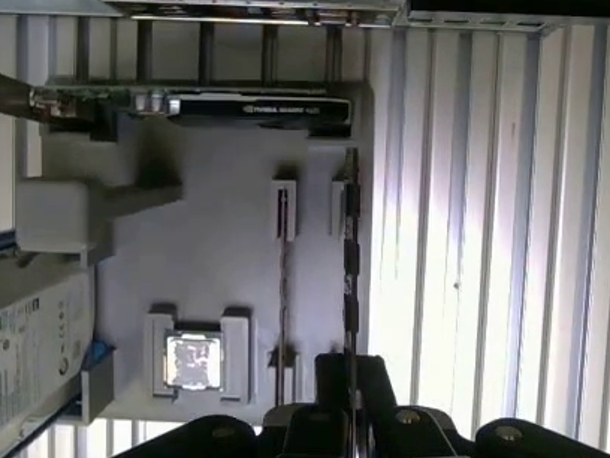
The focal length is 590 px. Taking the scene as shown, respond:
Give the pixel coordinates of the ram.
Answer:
[349, 259]

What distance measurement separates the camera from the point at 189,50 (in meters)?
0.357

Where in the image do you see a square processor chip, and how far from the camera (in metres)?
(192, 358), 0.366 metres

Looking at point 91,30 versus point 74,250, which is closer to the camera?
point 74,250

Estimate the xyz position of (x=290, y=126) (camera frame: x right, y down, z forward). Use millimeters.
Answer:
(-8, -55, 313)

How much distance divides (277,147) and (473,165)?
11.9cm

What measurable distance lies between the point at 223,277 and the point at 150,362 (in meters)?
0.069

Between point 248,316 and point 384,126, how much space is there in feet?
0.470

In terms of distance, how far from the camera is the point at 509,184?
35.8cm

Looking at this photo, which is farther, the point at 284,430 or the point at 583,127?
the point at 583,127

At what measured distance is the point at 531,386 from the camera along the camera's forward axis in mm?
376

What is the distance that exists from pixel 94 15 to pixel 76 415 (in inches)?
9.37

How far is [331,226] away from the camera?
0.359m

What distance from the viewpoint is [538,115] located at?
35.1 centimetres

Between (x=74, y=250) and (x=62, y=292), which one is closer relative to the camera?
(x=74, y=250)

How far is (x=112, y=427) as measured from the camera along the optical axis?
394 millimetres

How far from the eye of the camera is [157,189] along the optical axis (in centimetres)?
32.1

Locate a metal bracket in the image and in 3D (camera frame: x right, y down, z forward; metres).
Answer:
(6, 93), at (-0.134, -0.061, 0.261)

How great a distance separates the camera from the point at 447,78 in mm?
349

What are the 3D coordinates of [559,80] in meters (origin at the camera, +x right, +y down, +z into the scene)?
(0.153, -0.089, 0.347)
